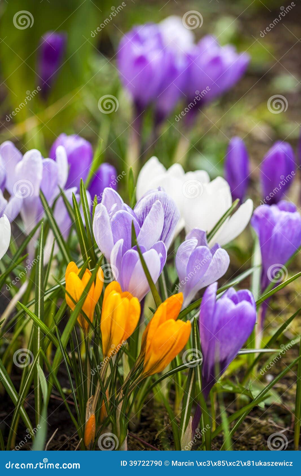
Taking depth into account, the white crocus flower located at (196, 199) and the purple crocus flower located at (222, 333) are 8 cm apart.
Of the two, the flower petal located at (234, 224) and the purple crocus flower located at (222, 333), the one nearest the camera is the purple crocus flower.
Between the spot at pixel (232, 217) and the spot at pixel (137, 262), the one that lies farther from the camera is the spot at pixel (232, 217).
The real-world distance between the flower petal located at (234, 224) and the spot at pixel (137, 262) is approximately 7 cm.
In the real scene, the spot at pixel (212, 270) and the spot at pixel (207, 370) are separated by 5 cm, point to point.
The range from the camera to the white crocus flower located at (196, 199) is 35 cm.
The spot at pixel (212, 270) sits 33 cm from the camera.
